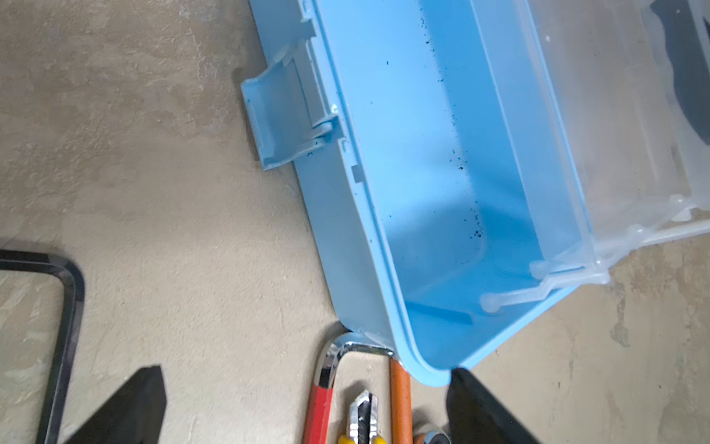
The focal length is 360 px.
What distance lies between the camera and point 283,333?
20.7 cm

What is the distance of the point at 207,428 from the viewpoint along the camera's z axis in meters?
0.182

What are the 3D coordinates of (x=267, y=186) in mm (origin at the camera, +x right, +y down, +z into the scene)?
(-52, -20, 204)

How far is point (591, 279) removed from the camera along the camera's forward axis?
197mm

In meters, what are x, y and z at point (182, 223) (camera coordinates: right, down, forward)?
(-0.091, 0.001, 0.178)

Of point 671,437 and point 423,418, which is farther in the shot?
point 671,437

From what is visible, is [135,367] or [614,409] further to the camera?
[614,409]

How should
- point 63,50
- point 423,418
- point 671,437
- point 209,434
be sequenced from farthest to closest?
point 671,437
point 423,418
point 209,434
point 63,50

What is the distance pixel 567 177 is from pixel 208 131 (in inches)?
7.13

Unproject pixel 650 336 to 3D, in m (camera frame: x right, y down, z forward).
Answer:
(0.291, 0.103, 0.423)

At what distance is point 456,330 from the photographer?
204 millimetres

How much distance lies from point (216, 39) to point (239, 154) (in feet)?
0.210

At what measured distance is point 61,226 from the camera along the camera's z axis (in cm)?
14.9

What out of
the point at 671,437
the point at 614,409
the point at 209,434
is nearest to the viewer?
the point at 209,434

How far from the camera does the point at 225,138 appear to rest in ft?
0.629

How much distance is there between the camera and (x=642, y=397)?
0.403 meters

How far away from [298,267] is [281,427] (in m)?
0.080

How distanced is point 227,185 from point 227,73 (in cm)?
6.1

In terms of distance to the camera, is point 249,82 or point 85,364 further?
point 249,82

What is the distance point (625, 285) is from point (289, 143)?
38.2 centimetres

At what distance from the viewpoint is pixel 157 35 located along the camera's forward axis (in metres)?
0.173

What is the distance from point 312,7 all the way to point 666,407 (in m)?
0.493

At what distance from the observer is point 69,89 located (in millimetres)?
151
